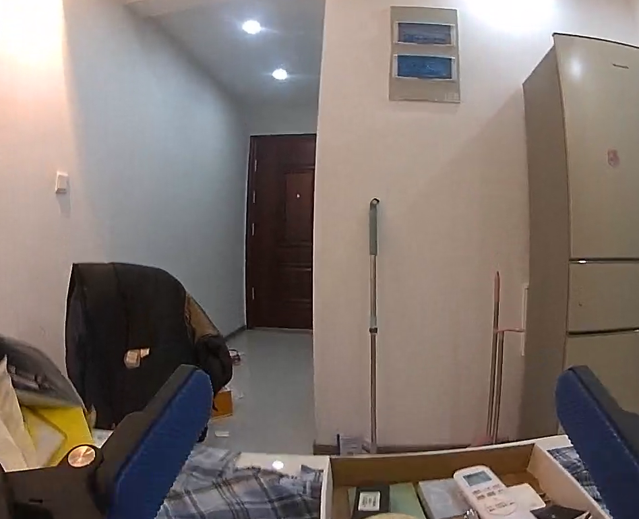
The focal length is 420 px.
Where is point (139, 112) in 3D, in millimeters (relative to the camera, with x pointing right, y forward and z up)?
(-1189, 2382, 922)

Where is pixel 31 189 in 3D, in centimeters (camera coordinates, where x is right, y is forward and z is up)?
(-132.2, 152.6, 29.7)

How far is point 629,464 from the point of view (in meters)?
0.059

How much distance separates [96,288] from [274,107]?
11.556 feet

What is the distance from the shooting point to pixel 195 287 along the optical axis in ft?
11.080

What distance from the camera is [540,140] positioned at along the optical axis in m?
1.429

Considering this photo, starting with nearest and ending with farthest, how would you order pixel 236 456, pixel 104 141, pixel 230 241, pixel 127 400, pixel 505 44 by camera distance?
pixel 236 456
pixel 127 400
pixel 505 44
pixel 104 141
pixel 230 241

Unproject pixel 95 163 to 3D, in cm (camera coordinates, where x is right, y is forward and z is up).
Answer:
(-125.1, 200.1, 50.5)

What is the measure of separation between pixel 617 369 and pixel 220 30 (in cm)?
303.3

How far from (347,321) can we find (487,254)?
0.667m

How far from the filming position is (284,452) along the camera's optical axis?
6.006 ft

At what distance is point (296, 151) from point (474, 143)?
117.69 inches

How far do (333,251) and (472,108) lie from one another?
88.9 cm

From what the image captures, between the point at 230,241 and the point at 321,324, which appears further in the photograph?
the point at 230,241

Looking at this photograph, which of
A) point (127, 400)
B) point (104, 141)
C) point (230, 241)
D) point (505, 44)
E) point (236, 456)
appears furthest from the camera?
point (230, 241)

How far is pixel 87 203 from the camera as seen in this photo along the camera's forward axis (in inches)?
77.15

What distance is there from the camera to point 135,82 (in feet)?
7.460

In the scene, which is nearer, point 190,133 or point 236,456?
point 236,456

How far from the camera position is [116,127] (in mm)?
2154

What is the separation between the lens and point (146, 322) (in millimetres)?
1395

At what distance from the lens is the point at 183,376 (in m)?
0.103

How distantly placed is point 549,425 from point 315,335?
1038mm

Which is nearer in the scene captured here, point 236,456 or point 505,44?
point 236,456
